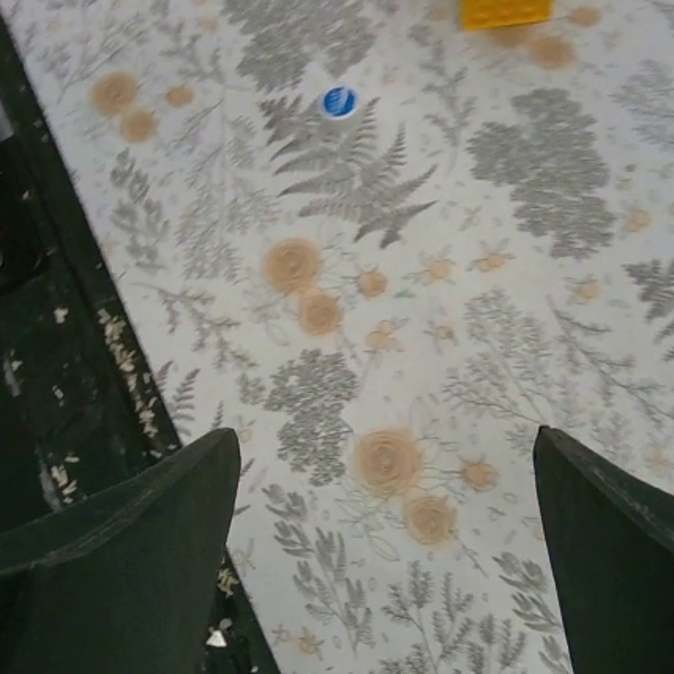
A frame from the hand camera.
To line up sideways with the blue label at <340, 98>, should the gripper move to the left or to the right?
left
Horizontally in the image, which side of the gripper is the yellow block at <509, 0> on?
right
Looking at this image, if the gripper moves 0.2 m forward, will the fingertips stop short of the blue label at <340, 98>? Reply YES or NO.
YES
